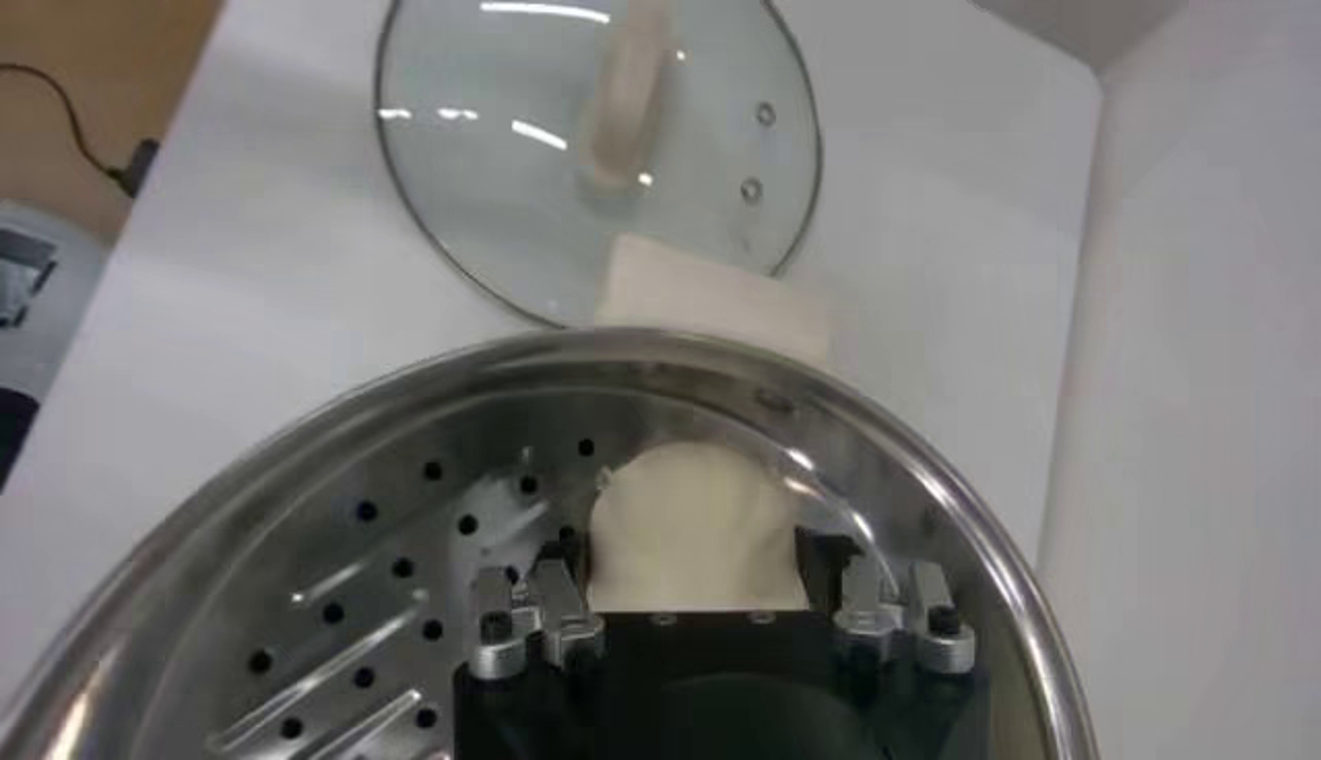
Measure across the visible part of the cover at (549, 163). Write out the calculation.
True size ≈ 27.9 cm
Opposite edges: (389, 163), (818, 163)
Size in the image = 818 − 389 = 429 px
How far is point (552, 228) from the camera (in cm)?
41.3
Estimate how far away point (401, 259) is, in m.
0.391
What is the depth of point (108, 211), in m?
1.007
